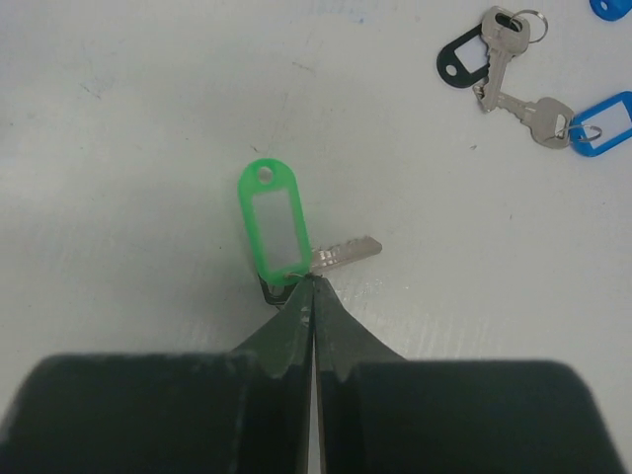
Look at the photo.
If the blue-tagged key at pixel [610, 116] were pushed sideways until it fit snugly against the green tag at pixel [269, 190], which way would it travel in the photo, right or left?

left

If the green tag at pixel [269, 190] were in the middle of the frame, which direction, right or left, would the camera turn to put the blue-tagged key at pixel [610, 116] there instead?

right

